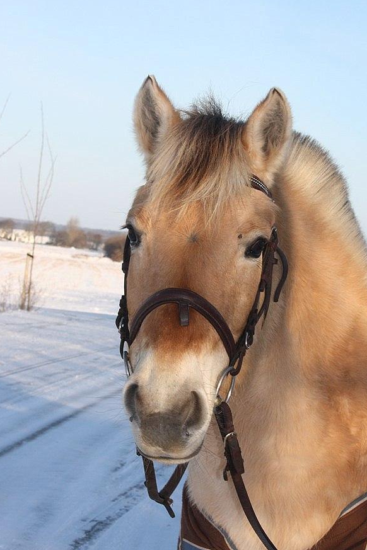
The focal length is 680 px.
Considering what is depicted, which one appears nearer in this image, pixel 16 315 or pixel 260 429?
pixel 260 429

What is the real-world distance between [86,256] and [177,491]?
163ft

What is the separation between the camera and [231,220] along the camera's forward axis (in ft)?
7.42

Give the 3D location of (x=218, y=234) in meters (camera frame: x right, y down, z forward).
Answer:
(0.11, -0.13, 2.22)

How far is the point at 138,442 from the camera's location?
1951 mm

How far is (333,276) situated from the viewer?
2.63m

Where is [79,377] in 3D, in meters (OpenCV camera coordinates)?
(-1.30, 1.28, 8.56)

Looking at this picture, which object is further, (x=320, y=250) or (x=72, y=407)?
(x=72, y=407)

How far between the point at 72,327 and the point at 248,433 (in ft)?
35.9

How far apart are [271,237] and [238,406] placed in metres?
0.62

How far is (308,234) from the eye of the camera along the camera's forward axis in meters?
2.69

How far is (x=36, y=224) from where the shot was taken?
1574 centimetres

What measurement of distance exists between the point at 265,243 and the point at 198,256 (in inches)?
10.7

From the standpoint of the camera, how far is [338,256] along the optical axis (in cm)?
272

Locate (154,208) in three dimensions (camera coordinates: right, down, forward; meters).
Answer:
(-0.10, -0.22, 2.30)

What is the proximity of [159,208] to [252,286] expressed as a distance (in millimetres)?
407

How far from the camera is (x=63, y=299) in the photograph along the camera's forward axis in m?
21.6

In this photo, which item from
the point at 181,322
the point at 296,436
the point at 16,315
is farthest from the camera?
the point at 16,315

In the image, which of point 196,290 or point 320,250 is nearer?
point 196,290

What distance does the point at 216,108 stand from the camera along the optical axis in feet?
8.65

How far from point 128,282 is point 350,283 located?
2.92 feet

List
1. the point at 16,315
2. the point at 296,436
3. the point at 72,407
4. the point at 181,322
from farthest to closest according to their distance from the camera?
the point at 16,315 > the point at 72,407 > the point at 296,436 > the point at 181,322

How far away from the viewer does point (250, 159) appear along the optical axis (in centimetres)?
243
